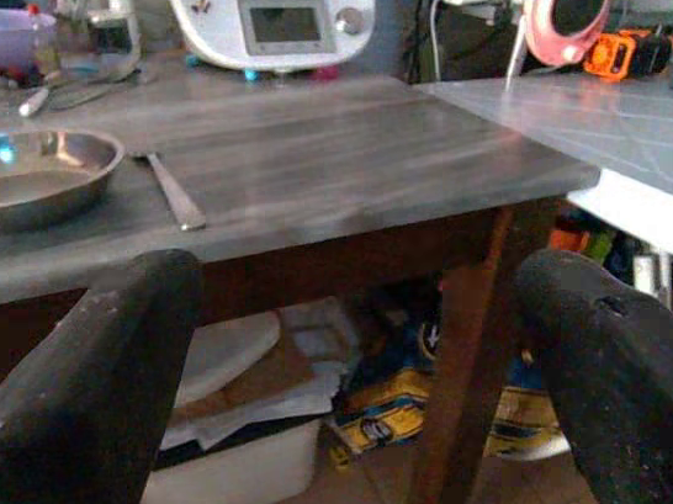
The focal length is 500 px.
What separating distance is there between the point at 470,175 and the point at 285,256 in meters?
0.16

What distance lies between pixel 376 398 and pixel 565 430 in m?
0.85

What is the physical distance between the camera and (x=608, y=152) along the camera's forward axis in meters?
0.46

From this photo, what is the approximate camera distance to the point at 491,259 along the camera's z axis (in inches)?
18.48

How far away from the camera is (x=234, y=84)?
0.64 meters

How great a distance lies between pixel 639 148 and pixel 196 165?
409mm

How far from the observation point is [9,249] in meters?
0.29

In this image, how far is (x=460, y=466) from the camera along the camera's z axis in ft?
2.17

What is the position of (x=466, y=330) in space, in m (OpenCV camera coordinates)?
(0.139, 0.083, 0.533)

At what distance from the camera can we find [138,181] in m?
0.38

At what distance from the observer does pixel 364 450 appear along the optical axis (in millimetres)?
946

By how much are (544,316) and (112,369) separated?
0.07 metres

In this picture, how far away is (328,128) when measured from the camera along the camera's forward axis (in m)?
0.50

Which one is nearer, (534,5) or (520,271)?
(520,271)

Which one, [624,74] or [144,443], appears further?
[624,74]

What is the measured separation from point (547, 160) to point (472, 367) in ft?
0.77

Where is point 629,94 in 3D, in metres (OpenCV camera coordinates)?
(0.392, -0.211, 0.665)

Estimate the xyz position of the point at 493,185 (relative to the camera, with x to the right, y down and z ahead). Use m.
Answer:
(0.122, -0.052, 0.387)

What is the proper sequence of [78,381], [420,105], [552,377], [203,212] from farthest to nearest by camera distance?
[420,105] → [203,212] → [552,377] → [78,381]

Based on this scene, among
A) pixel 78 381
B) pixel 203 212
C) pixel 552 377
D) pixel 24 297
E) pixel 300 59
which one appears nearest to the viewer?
pixel 78 381

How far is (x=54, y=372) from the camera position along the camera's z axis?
6.1cm

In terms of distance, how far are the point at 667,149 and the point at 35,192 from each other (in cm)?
54.3

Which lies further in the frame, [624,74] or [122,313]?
[624,74]
